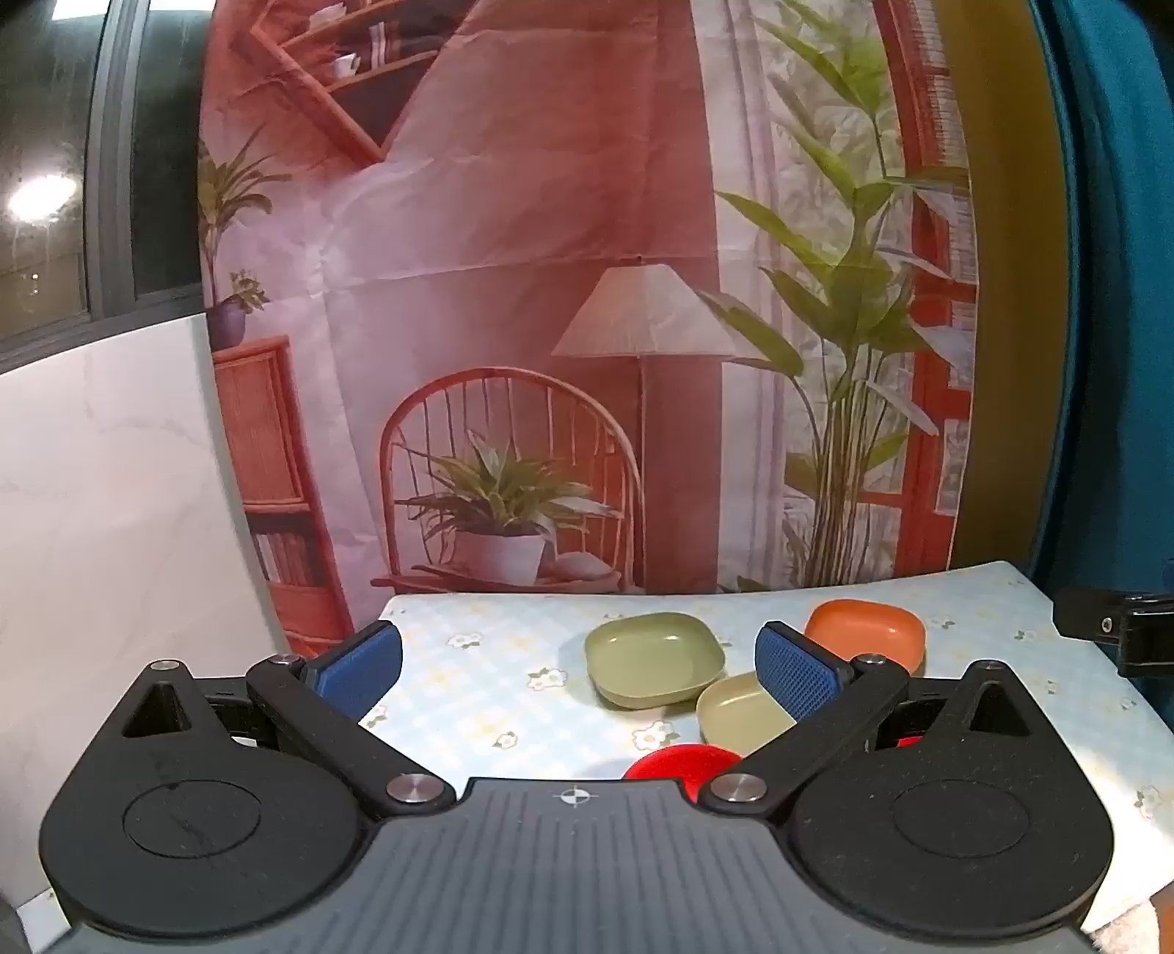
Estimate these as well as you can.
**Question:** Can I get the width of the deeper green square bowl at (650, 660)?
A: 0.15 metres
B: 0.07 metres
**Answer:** A

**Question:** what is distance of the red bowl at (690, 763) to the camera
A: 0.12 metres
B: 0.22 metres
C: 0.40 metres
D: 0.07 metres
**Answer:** C

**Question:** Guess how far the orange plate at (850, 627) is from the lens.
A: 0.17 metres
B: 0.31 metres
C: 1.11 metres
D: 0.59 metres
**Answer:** D

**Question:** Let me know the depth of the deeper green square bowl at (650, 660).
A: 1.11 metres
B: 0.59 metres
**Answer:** B

